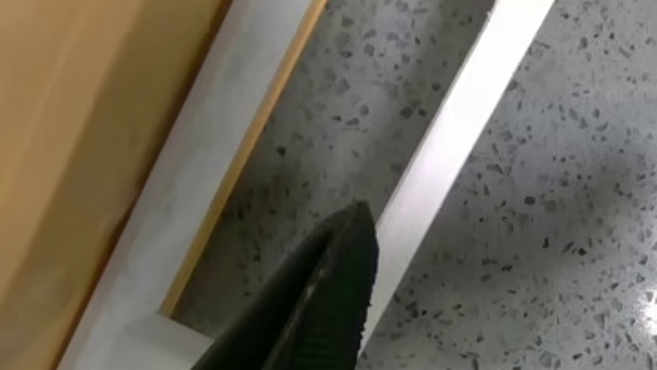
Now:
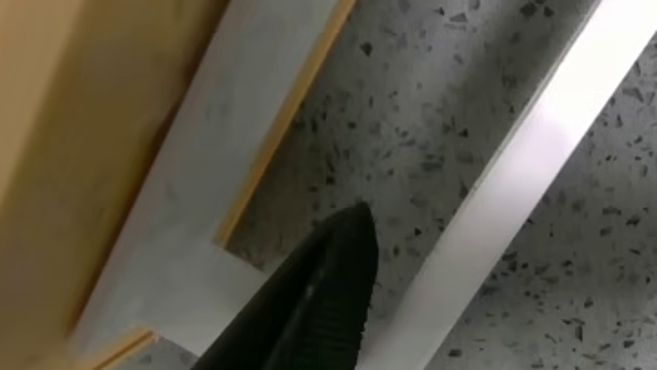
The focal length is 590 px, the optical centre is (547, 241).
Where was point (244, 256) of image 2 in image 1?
[187, 325]
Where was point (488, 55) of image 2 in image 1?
[378, 149]
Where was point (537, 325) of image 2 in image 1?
[440, 361]
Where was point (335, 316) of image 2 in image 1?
on the gripper
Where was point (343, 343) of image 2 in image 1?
on the gripper
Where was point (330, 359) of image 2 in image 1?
on the gripper
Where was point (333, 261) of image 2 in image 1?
on the gripper
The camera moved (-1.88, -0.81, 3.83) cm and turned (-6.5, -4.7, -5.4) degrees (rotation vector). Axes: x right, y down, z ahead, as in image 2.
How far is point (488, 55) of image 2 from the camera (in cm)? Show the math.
Same point in image 1: (378, 149)
Lens distortion: small
Without the rotation = (378, 149) rotated by (6.5, 4.7, 5.4) degrees = (438, 68)
Disparity in x = 438 - 488 = -50 px
Pixels from centre = 438 - 547 = -109 px
Depth = (focal length * move right - pixels from centre * move ahead) / disparity = (590 * (-1.88) - (-109) * 3.83) / (-50) = (-1109.2 - (-417.47)) / (-50) = -691.73 / (-50) = 13.8 cm
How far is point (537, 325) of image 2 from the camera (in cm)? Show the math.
Same point in image 1: (440, 361)
Lens distortion: small
Without the rotation = (440, 361) rotated by (6.5, 4.7, 5.4) degrees = (483, 284)
Disparity in x = 483 - 537 = -54 px
Pixels from centre = 483 - 547 = -64 px
Depth = (focal length * move right - pixels from centre * move ahead) / disparity = (590 * (-1.88) - (-64) * 3.83) / (-54) = (-1109.2 - (-245.12)) / (-54) = -864.08 / (-54) = 16.0 cm
